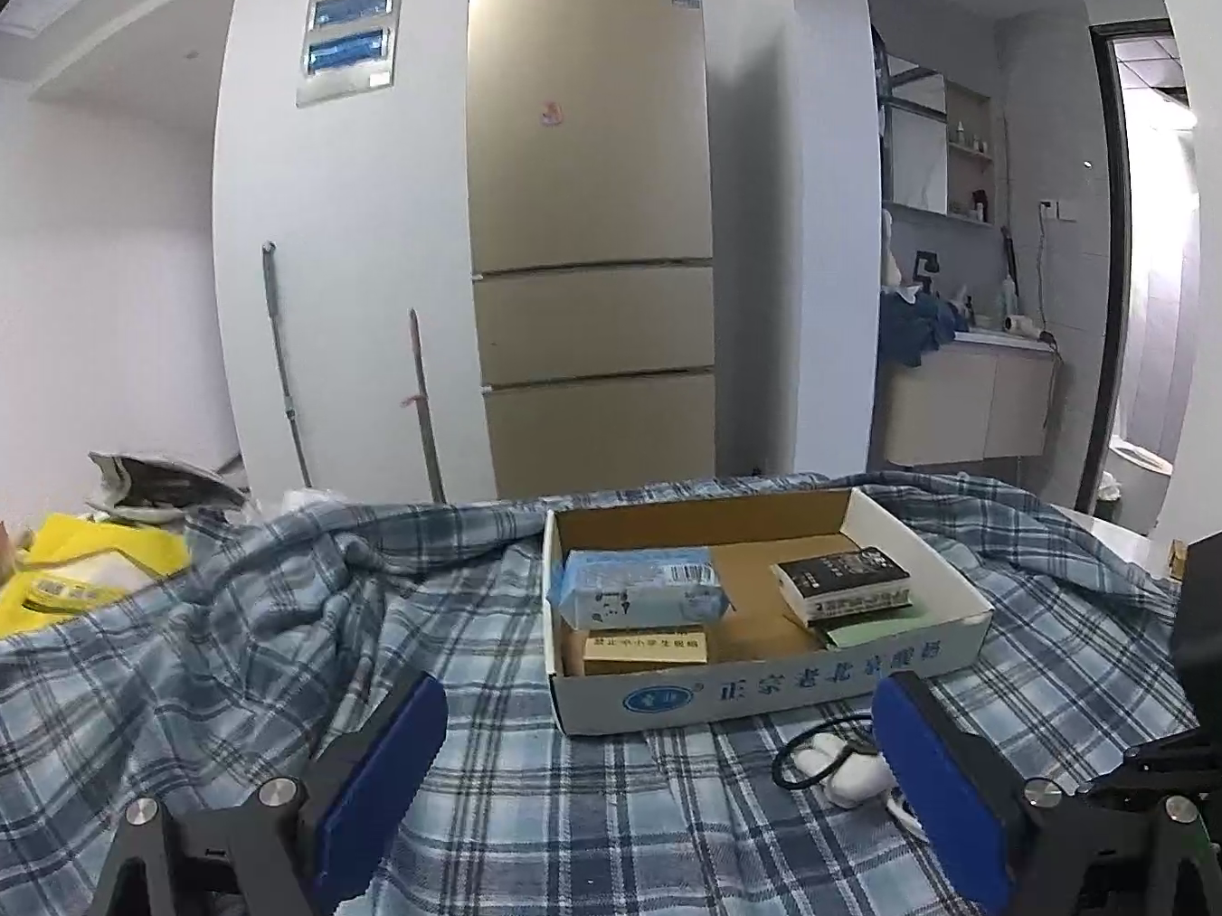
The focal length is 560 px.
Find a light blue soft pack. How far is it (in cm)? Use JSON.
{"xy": [607, 588], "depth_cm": 24.9}
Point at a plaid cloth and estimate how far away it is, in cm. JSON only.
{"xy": [617, 894], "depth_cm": 17.5}
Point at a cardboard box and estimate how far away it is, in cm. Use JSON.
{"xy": [768, 665], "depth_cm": 24.6}
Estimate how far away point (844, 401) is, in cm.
143.2
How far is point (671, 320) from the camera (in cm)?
117.8
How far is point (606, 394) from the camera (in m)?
1.213
